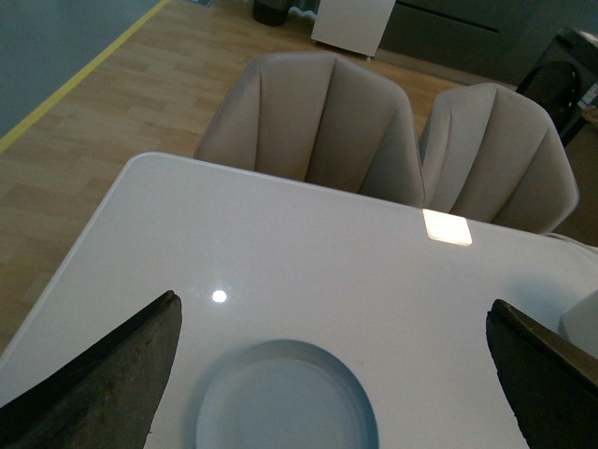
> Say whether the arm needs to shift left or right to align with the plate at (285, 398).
Left
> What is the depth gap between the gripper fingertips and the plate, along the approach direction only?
Approx. 20.0cm
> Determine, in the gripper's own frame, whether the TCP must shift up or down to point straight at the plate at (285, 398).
Down
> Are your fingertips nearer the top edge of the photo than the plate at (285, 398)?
Yes
